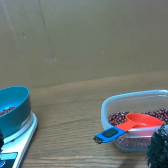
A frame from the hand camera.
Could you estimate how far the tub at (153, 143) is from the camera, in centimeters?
About 9.3 cm from the camera.
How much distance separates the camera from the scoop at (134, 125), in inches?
Around 10.3 in.
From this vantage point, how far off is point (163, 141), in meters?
Its depth is about 0.083 m.
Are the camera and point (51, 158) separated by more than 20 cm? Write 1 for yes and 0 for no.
1
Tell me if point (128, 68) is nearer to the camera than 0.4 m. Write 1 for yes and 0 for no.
0
